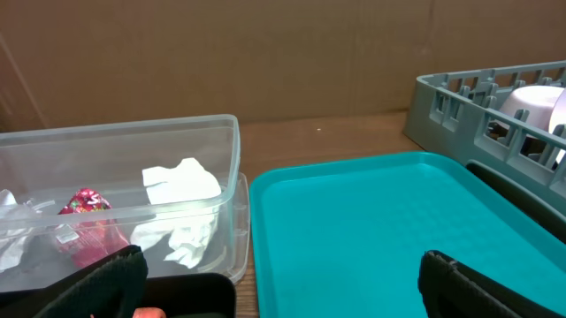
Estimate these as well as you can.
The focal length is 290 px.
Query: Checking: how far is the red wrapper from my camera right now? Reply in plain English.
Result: Estimated at 9.2 in.
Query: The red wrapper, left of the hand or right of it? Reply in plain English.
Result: My answer: left.
